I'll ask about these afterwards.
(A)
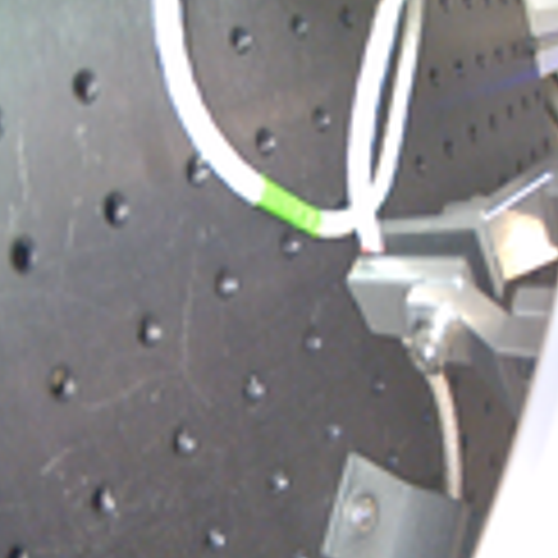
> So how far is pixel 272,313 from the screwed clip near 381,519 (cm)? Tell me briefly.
7.6 centimeters
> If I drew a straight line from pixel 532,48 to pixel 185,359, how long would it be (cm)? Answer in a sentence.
I'd say 26.6 centimeters.
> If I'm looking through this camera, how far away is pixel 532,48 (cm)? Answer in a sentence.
It's 26.9 centimeters away.
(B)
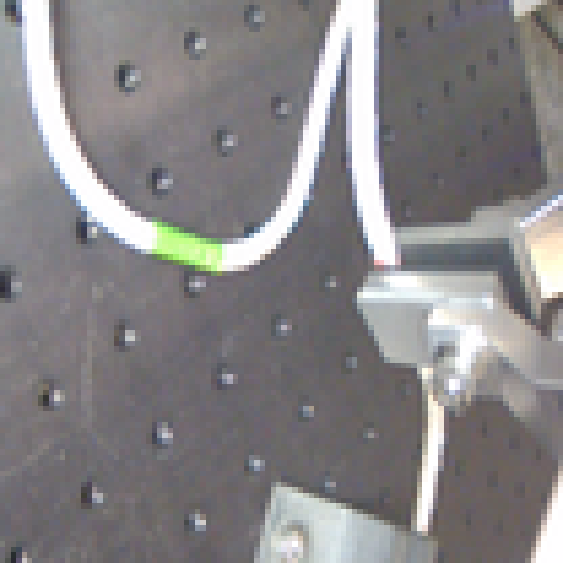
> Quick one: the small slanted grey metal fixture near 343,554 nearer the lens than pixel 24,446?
no
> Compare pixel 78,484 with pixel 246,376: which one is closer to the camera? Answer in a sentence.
Pixel 78,484 is in front.
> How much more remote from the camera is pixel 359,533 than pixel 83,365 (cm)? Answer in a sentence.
Depth difference is 5.0 centimeters.
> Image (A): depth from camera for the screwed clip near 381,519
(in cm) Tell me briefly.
Around 16.9 centimeters.
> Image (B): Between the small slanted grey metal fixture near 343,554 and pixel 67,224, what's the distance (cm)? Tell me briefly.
Best guess: 13.0 centimeters.
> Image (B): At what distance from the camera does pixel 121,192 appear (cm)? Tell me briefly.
Approximately 15.4 centimeters.
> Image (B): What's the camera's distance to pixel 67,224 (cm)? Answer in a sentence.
I'd estimate 14.4 centimeters.
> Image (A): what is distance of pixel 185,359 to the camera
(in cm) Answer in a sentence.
I'd estimate 12.6 centimeters.
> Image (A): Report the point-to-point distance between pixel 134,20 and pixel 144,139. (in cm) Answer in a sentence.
My estimate is 2.4 centimeters.
